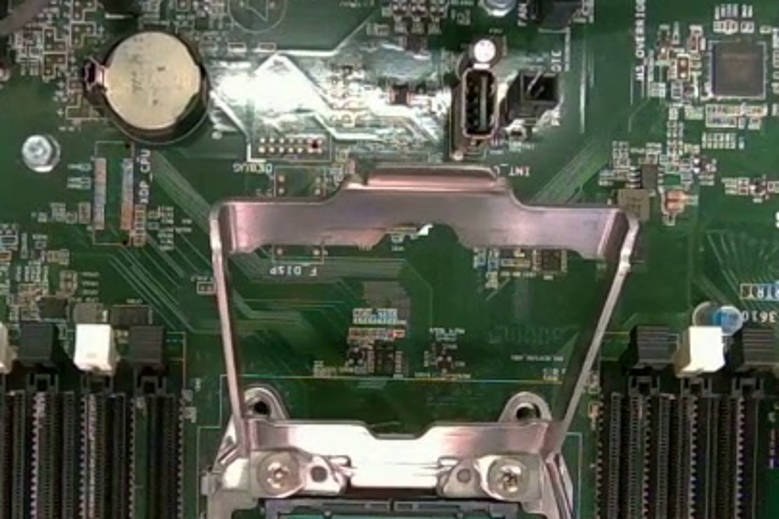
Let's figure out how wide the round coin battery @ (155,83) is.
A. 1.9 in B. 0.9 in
B
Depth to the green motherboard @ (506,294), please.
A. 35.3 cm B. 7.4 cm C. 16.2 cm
C
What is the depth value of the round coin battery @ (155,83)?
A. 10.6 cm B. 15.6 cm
B
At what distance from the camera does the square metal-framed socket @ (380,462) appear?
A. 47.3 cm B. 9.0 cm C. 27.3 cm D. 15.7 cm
D
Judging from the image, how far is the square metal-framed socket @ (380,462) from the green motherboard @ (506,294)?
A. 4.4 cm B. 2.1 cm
A
